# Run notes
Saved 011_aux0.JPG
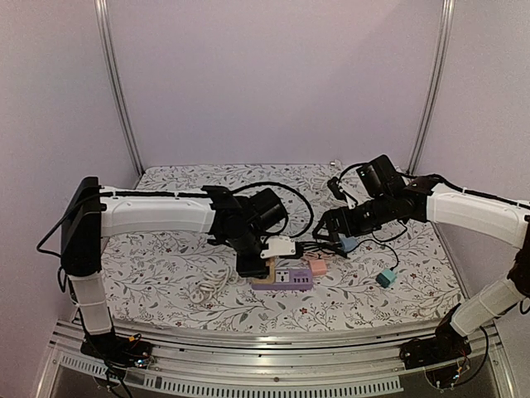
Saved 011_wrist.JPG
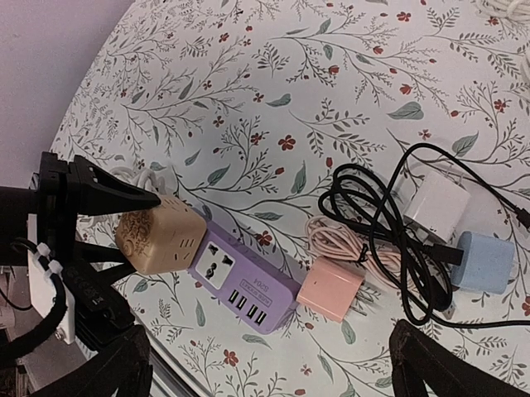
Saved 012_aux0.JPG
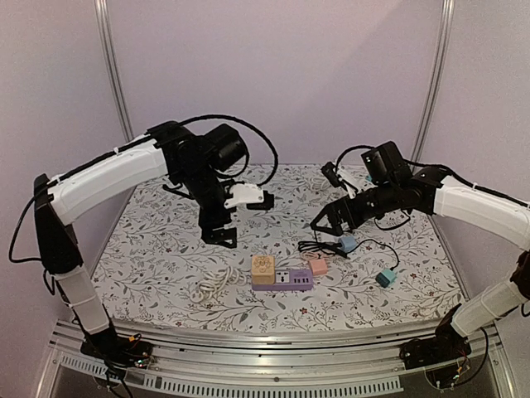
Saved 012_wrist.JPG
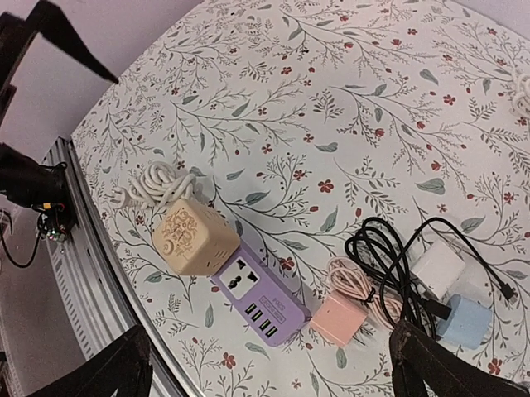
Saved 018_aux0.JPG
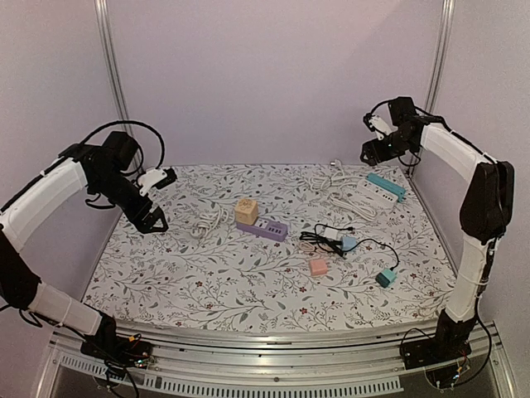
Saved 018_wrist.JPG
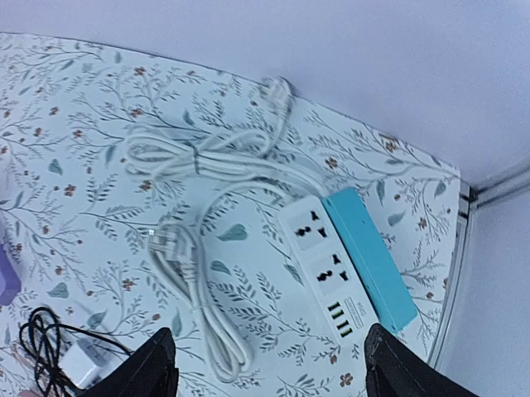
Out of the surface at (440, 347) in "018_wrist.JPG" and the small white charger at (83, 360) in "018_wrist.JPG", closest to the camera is the small white charger at (83, 360) in "018_wrist.JPG".
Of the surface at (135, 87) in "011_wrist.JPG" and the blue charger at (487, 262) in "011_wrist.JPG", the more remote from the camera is the surface at (135, 87) in "011_wrist.JPG".
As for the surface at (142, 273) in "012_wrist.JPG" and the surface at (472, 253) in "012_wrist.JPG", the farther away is the surface at (142, 273) in "012_wrist.JPG".
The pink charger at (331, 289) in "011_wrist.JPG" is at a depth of 207 millimeters.
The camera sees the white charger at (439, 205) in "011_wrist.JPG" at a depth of 184 millimeters.
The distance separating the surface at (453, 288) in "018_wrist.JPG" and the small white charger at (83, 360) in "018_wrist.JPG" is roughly 469 millimeters.
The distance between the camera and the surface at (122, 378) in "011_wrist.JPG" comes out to 71 millimeters.
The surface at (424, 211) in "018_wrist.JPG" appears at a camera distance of 328 millimeters.
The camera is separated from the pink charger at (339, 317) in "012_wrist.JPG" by 237 millimeters.
